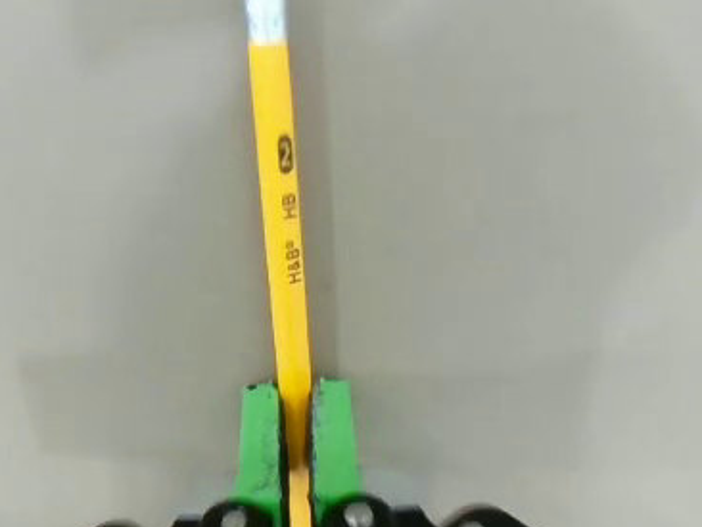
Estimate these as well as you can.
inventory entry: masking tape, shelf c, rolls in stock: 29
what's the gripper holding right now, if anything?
it's holding a yellow pencil.
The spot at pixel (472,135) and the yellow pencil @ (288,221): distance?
4.0 centimeters.
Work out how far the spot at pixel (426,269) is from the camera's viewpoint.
14.4 centimeters.
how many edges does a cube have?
a cube has 12 edges.
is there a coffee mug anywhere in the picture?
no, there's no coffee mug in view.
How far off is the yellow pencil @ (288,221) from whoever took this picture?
13.0 centimeters.
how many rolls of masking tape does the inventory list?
it lists 29 rolls.
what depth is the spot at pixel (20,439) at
15.0 centimeters.
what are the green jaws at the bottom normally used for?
gripping and picking things up
